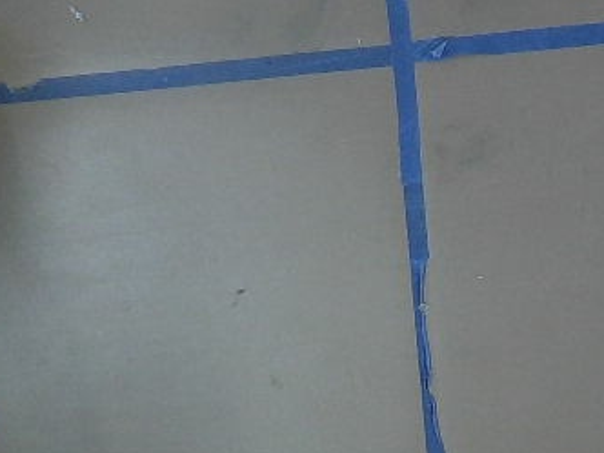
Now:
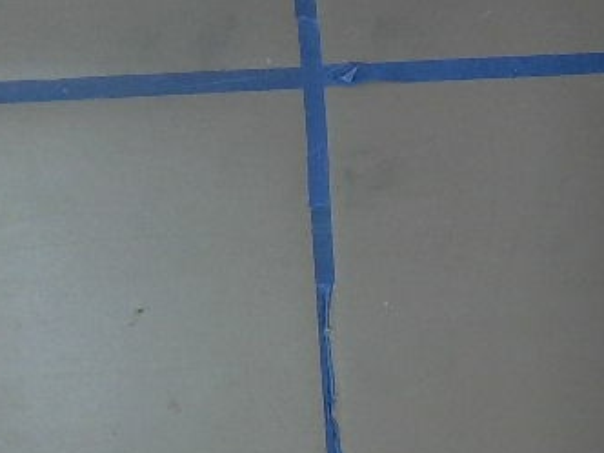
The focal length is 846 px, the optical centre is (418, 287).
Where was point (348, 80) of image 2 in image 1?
[437, 56]
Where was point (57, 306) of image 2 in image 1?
[162, 289]
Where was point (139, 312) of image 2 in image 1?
[240, 292]
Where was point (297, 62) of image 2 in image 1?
[387, 40]
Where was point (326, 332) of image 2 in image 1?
[421, 307]
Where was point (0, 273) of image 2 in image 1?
[109, 259]
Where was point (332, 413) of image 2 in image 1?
[428, 388]
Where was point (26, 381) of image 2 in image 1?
[135, 362]
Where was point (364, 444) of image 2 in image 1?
[461, 418]
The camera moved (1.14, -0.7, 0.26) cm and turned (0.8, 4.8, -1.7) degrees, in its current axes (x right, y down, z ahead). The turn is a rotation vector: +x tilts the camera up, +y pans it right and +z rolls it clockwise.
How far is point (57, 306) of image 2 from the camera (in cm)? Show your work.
Match in image 1: (162, 289)
Lens distortion: small
With the camera's turn undone = (162, 289) rotated by (-0.8, -4.8, 1.7) degrees = (82, 292)
Parallax in x = 82 - 57 = 25 px
Pixels from centre = 82 - 418 = -336 px
Depth = (focal length * move right - pixels from centre * move ahead) / parallax = (846 * 1.14 - (-336) * 0.26) / 25 = (964.44 - (-87.36)) / 25 = 1051.8 / 25 = 42.1 cm
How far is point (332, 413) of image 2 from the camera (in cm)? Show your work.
Match in image 1: (428, 388)
Lens distortion: small
With the camera's turn undone = (428, 388) rotated by (-0.8, -4.8, 1.7) degrees = (354, 399)
Parallax in x = 354 - 332 = 22 px
Pixels from centre = 354 - 418 = -64 px
Depth = (focal length * move right - pixels from centre * move ahead) / parallax = (846 * 1.14 - (-64) * 0.26) / 22 = (964.44 - (-16.64)) / 22 = 981.08 / 22 = 44.6 cm
